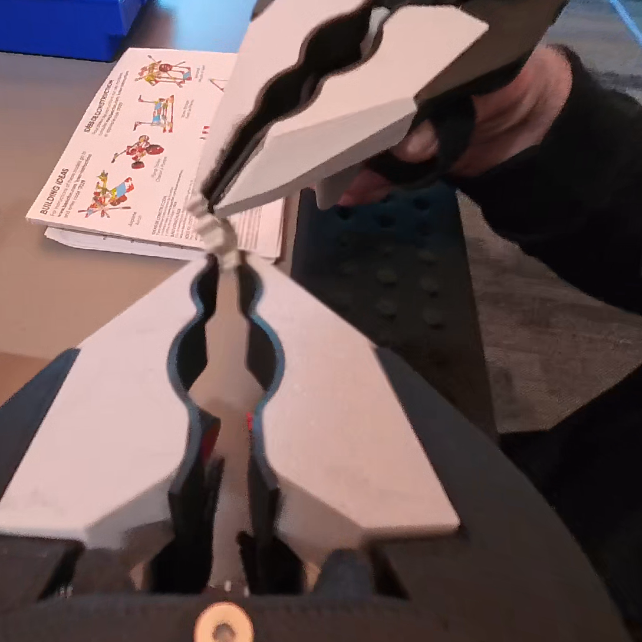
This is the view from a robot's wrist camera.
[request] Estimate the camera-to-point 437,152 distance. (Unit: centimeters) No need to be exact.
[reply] 18
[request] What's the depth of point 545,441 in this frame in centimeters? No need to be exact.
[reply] 31
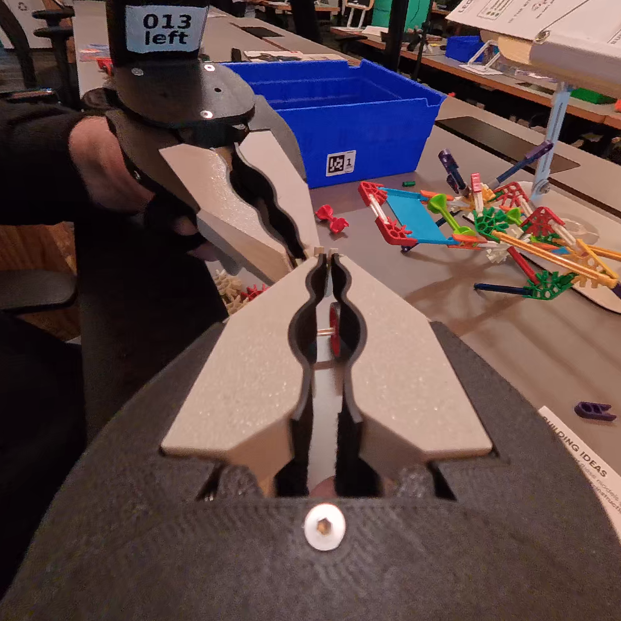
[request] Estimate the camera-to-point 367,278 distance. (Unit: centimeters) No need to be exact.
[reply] 11
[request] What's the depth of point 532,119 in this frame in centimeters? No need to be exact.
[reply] 163
